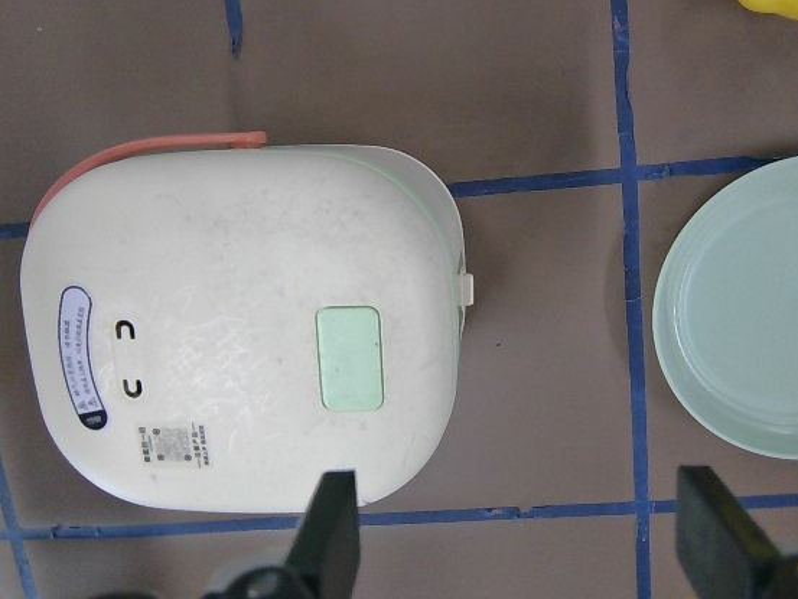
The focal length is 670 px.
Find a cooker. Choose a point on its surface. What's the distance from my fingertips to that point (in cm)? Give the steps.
Where the fingertips would meet: at (515, 499), depth: about 16.0 cm
Cooker: at (240, 325), depth: about 27.2 cm
Ahead = object depth - fingertip depth = 27.2 - 16.0 = 11.2 cm
Right of the fingertips: about -10.5 cm
Down from the fingertips: about -2.8 cm
Total distance = sqrt(ahead^2 + right^2 + down^2) = sqrt(11.2^2 + (-10.5)^2 + (-2.8)^2) = 15.6 cm
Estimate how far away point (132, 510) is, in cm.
51.1
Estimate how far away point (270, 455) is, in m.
0.285
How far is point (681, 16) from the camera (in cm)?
40.8
